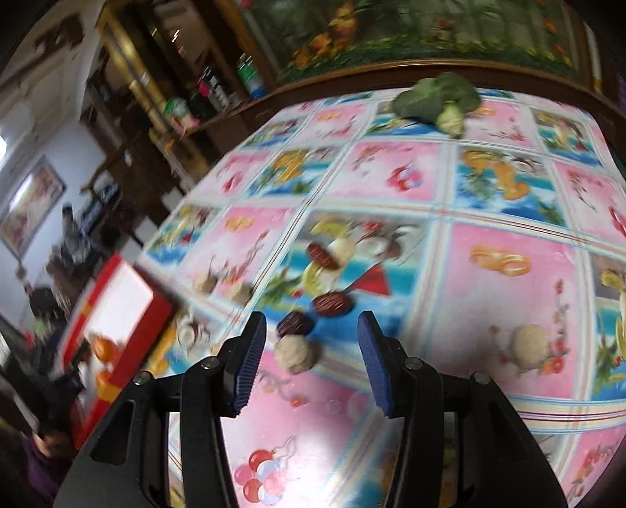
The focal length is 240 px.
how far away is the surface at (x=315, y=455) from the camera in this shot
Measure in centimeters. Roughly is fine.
11
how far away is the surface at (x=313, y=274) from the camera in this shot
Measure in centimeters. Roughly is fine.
21
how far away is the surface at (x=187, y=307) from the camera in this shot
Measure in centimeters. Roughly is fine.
24
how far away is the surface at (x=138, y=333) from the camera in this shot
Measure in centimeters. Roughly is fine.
20
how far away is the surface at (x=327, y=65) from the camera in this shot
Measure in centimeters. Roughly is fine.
97
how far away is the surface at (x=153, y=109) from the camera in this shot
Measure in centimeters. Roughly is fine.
157
